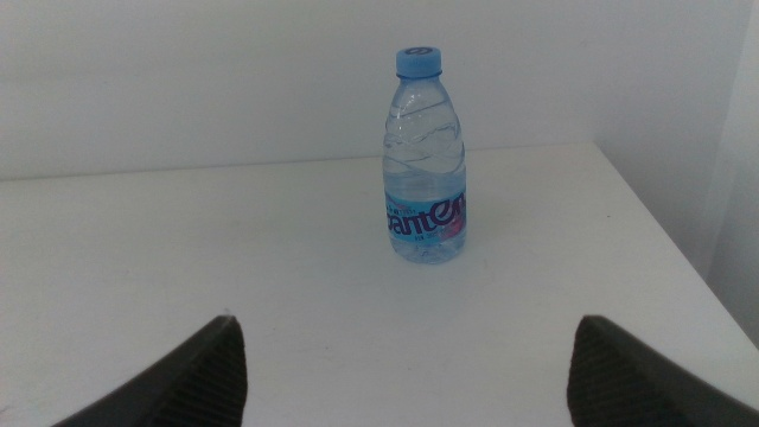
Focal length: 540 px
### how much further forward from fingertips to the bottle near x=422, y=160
Roughly 28 cm ahead of the tips.

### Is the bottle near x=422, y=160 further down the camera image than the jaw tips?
No.

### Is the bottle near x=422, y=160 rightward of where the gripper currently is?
yes

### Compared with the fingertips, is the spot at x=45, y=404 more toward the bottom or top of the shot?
The spot at x=45, y=404 is closer to the bottom edge than the fingertips.

